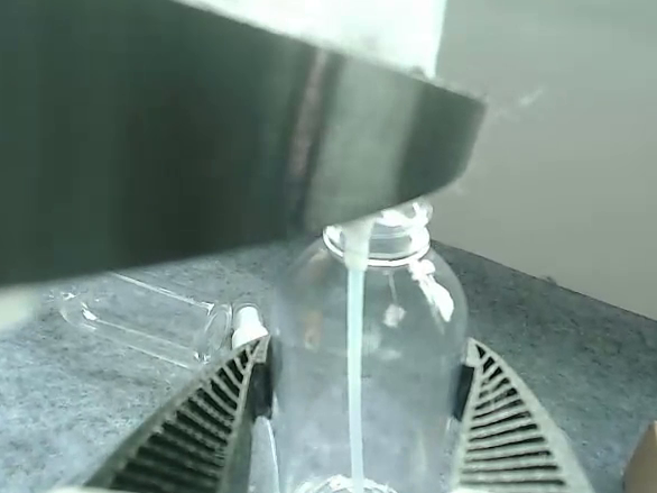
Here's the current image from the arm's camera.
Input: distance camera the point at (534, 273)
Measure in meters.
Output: 0.446 m.
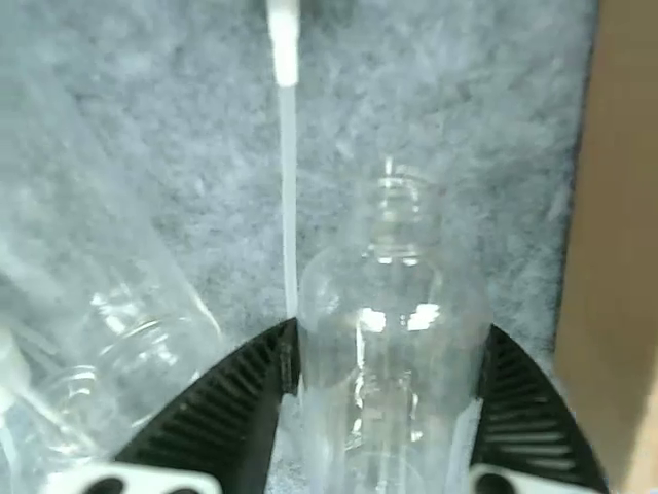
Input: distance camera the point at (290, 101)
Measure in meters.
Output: 0.097 m.
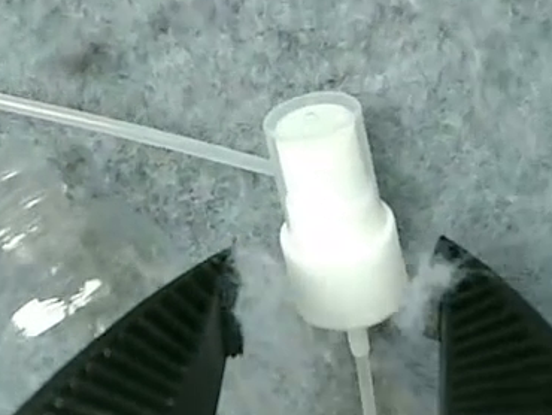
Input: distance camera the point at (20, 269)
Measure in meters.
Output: 0.152 m.
